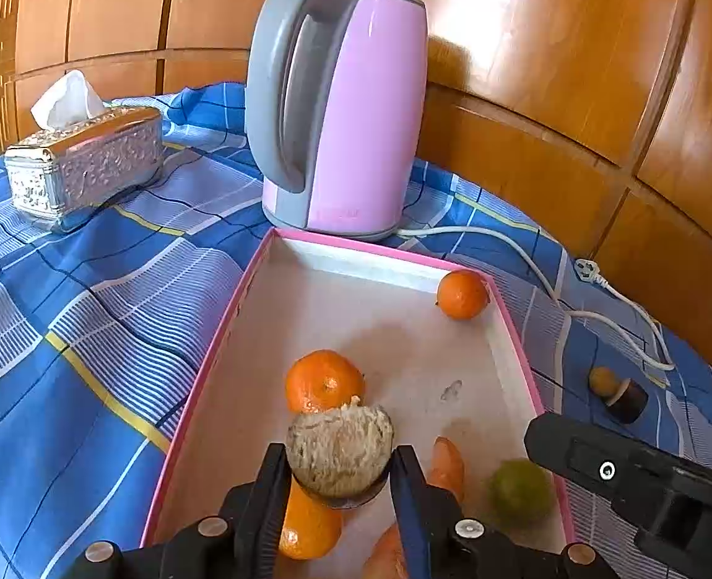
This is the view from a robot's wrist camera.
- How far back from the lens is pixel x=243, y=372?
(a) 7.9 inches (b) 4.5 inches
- (a)
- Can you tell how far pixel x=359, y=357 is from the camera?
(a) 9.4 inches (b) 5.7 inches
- (a)
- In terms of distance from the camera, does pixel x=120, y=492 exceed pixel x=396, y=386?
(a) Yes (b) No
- (b)
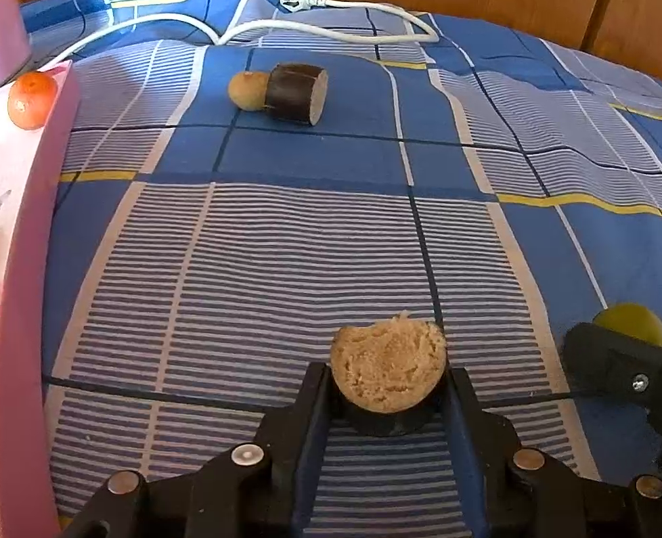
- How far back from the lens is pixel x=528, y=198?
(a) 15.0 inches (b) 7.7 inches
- (b)
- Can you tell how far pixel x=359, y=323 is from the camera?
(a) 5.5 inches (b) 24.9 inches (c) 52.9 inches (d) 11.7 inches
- (a)
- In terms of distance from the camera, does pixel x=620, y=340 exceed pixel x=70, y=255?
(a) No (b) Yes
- (a)
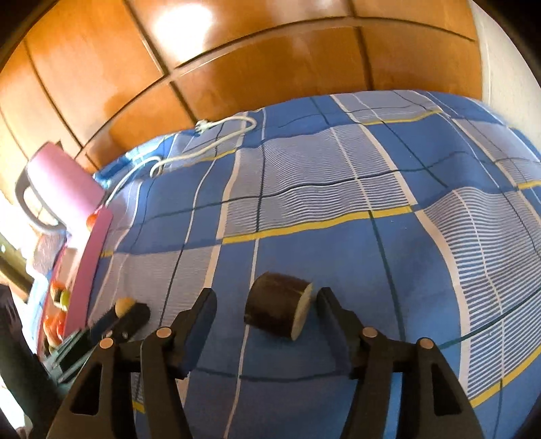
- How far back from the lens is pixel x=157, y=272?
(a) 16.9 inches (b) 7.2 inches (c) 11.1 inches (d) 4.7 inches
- (b)
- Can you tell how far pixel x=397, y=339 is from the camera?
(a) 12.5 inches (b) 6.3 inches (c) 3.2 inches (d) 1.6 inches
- (c)
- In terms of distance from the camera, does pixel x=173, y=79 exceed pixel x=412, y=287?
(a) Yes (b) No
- (a)
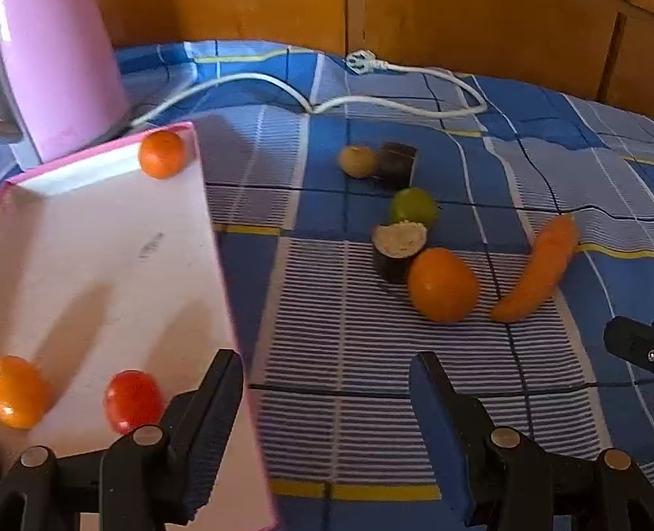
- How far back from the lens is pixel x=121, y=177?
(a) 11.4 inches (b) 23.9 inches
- (a)
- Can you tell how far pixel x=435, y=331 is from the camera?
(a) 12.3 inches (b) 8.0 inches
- (b)
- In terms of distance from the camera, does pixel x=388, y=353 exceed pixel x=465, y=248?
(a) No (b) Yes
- (a)
